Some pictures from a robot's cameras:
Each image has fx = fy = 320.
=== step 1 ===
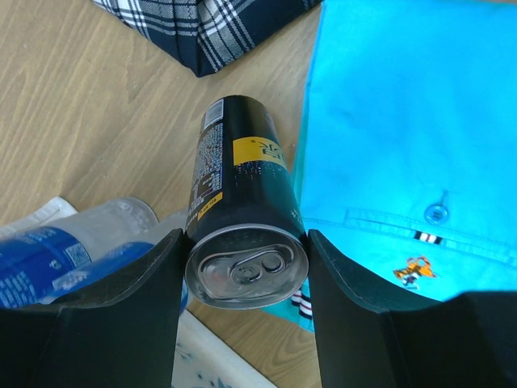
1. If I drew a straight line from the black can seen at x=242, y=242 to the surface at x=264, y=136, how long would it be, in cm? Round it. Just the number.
8
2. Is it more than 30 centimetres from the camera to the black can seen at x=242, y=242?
No.
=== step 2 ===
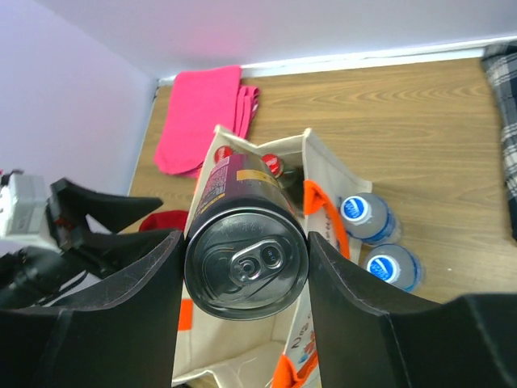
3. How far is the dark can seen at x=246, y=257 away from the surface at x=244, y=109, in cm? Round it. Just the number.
64
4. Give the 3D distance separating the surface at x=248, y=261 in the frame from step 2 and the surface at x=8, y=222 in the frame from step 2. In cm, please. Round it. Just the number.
24
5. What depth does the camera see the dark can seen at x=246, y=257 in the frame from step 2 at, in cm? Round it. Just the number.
13
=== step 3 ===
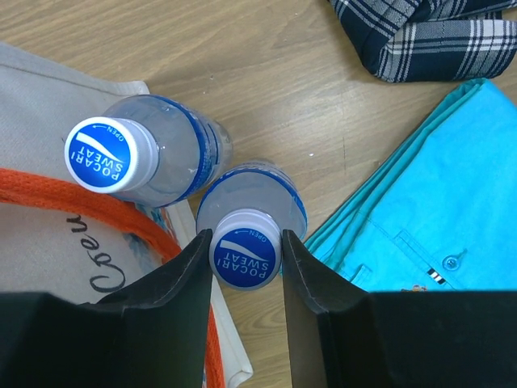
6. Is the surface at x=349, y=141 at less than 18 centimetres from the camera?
No.
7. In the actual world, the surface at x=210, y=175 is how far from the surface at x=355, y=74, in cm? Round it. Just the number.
20
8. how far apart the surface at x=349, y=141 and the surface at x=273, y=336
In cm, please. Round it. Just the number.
23
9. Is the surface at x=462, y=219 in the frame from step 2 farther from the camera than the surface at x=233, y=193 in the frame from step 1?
Yes.
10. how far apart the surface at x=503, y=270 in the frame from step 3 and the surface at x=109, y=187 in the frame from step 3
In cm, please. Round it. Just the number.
36
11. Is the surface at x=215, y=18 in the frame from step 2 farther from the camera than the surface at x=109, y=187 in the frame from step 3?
Yes.
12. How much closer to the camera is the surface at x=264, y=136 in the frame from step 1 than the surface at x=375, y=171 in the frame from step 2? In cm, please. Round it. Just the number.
39
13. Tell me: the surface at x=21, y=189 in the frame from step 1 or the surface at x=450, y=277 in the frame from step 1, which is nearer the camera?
surface at x=450, y=277 in the frame from step 1
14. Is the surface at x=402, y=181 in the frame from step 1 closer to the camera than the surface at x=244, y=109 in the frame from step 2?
Yes.
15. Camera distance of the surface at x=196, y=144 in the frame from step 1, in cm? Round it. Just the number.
29
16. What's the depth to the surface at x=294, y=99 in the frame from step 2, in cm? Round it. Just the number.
69
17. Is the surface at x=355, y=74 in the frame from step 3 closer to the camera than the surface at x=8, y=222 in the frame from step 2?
No.
